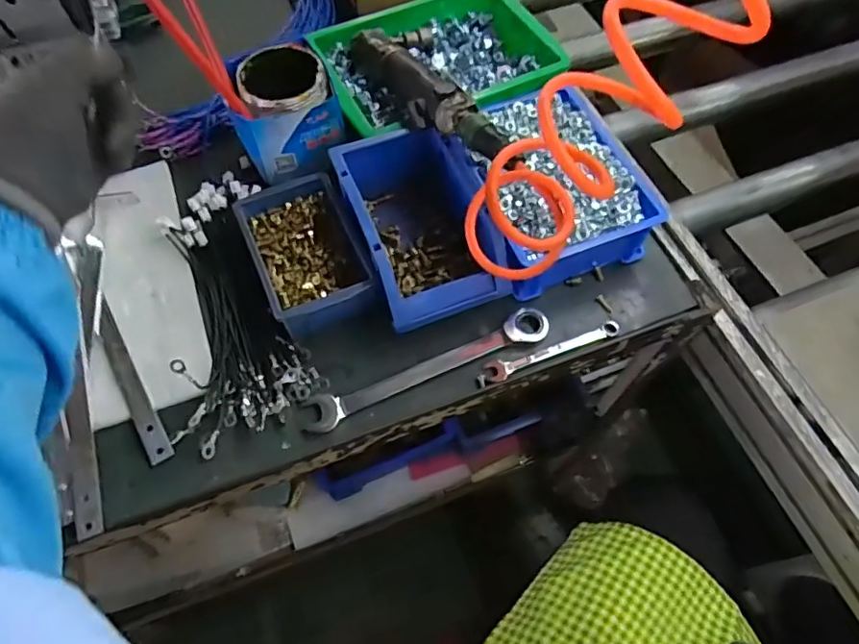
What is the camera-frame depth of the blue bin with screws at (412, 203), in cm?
53.3
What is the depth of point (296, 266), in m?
0.50
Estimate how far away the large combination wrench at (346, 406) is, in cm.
49.6
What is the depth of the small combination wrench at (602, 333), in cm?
50.5
